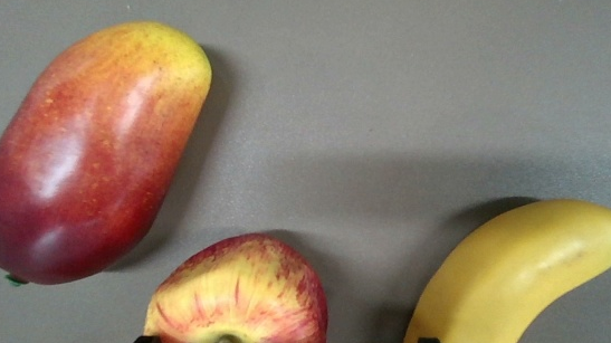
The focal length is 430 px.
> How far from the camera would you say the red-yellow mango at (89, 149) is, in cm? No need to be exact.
16 cm.
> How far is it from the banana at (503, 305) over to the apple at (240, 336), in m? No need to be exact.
0.10 m.
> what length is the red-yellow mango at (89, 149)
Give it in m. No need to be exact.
0.11 m.
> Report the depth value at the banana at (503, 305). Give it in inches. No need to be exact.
6 in.
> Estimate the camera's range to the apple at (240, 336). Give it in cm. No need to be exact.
15 cm.
